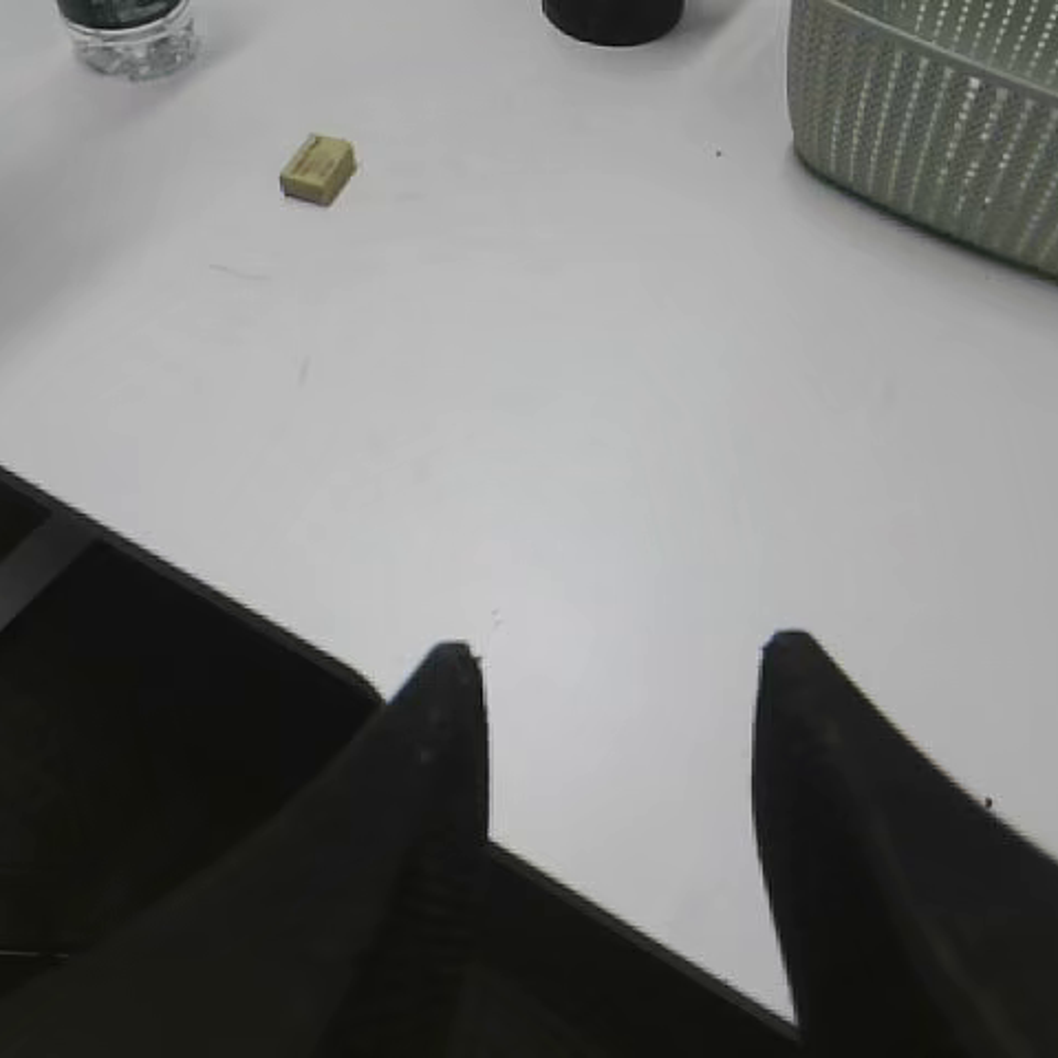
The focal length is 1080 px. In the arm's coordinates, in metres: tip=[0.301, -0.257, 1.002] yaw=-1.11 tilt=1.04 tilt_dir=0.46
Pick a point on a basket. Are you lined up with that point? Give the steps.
Basket: pixel (1028, 133)
Going straight down, the gripper lands at: (605, 1042)
Gap right in the picture ≈ 0.165 m
Gap up in the picture ≈ 0.311 m
Picture right, in the arm's axes = (cos(yaw), sin(yaw)) = (cos(-1.11), sin(-1.11)) = (0.445, -0.896)
Picture up, in the arm's axes = (-sin(yaw), cos(yaw)) = (0.896, 0.445)
Move = gap right × picture right + gap up × picture up = 0.165 × (0.445, -0.896) + 0.311 × (0.896, 0.445) = (0.352, -0.009) m
New position = tip + move = (0.301, -0.257) + (0.352, -0.009) = (0.653, -0.266) m
Distance to move = √(0.352² + (-0.009)²) = 0.352 m
Lined up (within 0.02 m)? 0.352 ≥ 0.02, so no
